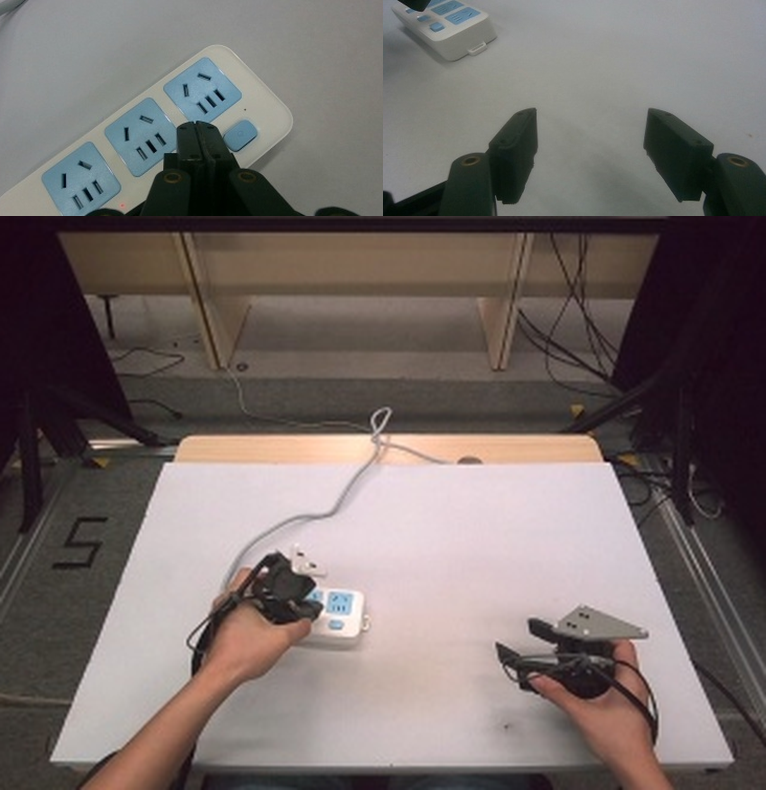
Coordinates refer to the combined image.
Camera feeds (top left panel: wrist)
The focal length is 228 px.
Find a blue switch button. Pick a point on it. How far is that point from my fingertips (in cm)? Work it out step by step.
Where the fingertips would meet: at (196, 139), depth ≈ 11.4 cm
Blue switch button: at (239, 135), depth ≈ 12.5 cm
Ahead = object depth - fingertip depth = 12.5 - 11.4 = 1.1 cm
Right of the fingertips ≈ 2.5 cm
Down from the fingertips ≈ -0.1 cm
Straight-line distance = √(ahead² + right² + down²) = √(1.1² + 2.5² + (-0.1)²) = 2.7 cm
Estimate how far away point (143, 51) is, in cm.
17.9
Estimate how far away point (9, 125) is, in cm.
16.8
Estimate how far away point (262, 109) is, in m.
0.130
